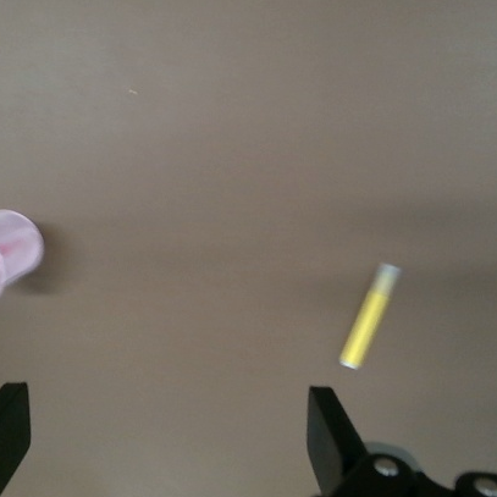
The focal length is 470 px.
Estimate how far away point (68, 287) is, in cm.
59.5
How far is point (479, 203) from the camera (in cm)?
51.1
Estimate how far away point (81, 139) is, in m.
0.553
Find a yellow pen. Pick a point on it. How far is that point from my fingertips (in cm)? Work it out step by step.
Where the fingertips would meet: pixel (173, 396), depth ~ 16.4 cm
Yellow pen: pixel (376, 301), depth ~ 54.1 cm
Ahead = object depth - fingertip depth = 54.1 - 16.4 = 37.7 cm
Right of the fingertips ~ 20.8 cm
Down from the fingertips ~ 2.8 cm
Distance = sqrt(ahead**2 + right**2 + down**2) = sqrt(37.7**2 + 20.8**2 + 2.8**2) = 43.1 cm
